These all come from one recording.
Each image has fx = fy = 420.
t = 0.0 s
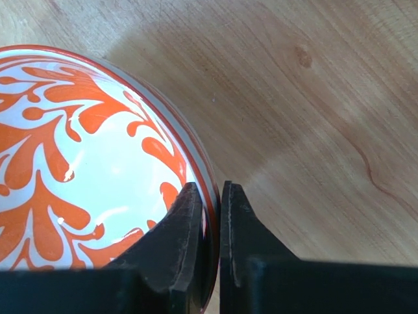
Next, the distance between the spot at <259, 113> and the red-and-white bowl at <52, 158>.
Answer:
About 8.9 cm apart.
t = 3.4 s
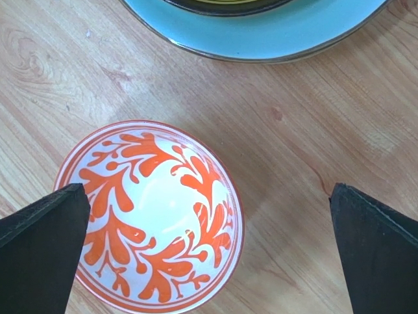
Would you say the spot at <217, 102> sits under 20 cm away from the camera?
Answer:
No.
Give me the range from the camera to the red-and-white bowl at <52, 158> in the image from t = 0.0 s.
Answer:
Its depth is about 17.6 cm.
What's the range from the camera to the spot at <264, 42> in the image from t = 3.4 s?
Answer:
I'd estimate 23.2 cm.
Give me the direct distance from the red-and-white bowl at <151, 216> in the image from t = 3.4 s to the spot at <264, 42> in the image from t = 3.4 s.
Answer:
Close to 13.5 cm.
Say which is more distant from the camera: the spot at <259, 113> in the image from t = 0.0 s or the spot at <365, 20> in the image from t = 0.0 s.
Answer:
The spot at <259, 113> in the image from t = 0.0 s, I'd say.
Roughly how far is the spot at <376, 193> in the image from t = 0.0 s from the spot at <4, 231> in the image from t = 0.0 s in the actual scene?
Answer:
Close to 15.4 cm.
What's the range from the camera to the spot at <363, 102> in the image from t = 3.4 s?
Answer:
Estimated at 25.9 cm.
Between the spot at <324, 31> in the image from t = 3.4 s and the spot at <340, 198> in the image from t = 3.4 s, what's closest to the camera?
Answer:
It looks like the spot at <340, 198> in the image from t = 3.4 s is nearer.
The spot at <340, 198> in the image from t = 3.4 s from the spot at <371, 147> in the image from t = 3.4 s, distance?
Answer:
Somewhere around 13.9 cm.
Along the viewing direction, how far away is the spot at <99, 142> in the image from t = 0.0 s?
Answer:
It's 17.3 cm away.
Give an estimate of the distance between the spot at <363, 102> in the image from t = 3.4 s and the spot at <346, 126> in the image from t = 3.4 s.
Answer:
The distance is about 1.8 cm.
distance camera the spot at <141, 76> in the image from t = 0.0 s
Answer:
About 18.3 cm from the camera.
